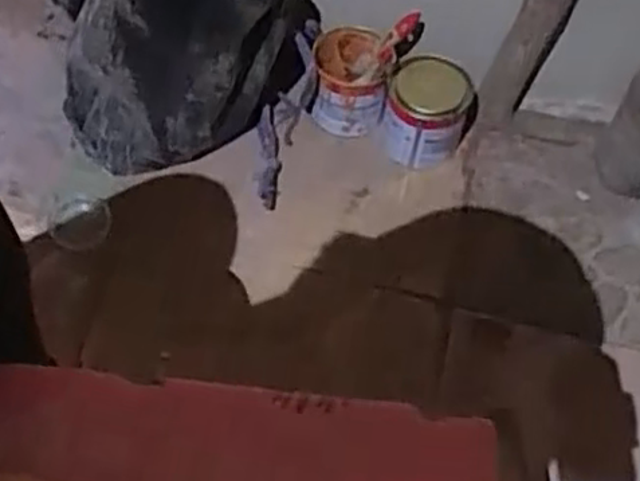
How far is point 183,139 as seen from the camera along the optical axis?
1133 millimetres

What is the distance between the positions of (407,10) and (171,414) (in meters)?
0.783

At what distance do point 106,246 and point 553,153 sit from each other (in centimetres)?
60.1

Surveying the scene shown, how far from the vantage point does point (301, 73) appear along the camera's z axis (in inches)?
47.05

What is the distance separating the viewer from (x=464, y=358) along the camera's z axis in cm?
104.4

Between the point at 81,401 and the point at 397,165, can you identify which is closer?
the point at 81,401

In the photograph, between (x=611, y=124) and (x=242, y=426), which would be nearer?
(x=242, y=426)

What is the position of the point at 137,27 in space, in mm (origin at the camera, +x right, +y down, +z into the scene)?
(-205, -239, 987)

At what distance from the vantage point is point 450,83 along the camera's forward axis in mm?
1124

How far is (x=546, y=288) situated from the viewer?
1087mm

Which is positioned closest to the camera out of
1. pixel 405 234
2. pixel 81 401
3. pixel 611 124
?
pixel 81 401

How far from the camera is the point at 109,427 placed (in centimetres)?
54.2

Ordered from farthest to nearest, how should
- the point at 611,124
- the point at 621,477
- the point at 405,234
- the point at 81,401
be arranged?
the point at 611,124 > the point at 405,234 > the point at 621,477 > the point at 81,401

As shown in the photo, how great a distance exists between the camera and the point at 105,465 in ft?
1.744

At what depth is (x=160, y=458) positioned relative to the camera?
540 millimetres

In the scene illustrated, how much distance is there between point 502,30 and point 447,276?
0.345m

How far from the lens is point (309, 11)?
1.118 meters

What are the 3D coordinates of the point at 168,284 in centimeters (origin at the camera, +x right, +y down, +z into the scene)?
(-18.4, 5.1, 108.7)

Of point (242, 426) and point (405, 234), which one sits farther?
point (405, 234)

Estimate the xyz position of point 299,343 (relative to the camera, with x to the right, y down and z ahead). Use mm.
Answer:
(-25, 118, 1060)

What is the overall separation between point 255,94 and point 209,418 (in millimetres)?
629

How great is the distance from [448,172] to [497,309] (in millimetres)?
221

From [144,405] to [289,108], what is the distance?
740 millimetres
